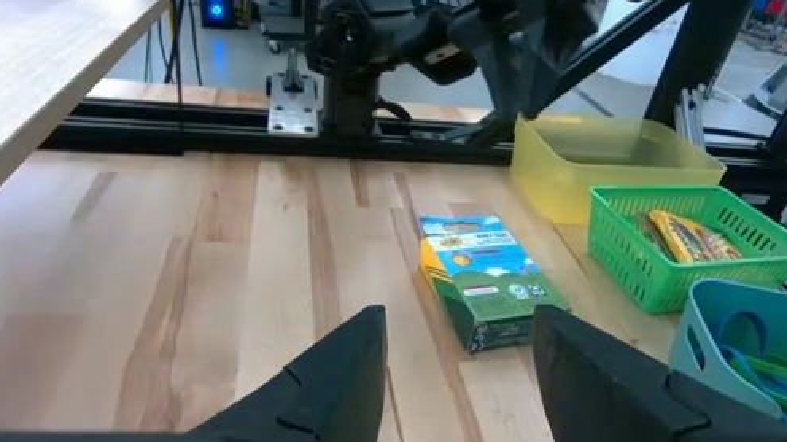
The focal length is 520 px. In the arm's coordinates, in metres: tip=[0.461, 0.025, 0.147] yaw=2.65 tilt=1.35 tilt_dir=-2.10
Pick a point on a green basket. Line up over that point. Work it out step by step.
Green basket: at (655, 279)
Spot straight below the gripper: below the picture
Gap right in the picture ≈ 0.181 m
Gap up in the picture ≈ 0.214 m
Picture right, in the arm's axes = (cos(yaw), sin(yaw)) = (cos(2.65), sin(2.65)) = (-0.882, 0.472)
Picture up, in the arm's axes = (-sin(yaw), cos(yaw)) = (-0.472, -0.882)
Move = gap right * picture right + gap up * picture up = 0.181 * (-0.882, 0.472) + 0.214 * (-0.472, -0.882) = (-0.261, -0.103) m
New position = tip + move = (0.461, 0.025) + (-0.261, -0.103) = (0.200, -0.078) m
Distance to move = sqrt((-0.261)^2 + (-0.103)^2) = 0.281 m
Lined up to begin with (within 0.02 m)? 0.281 >= 0.02, so no
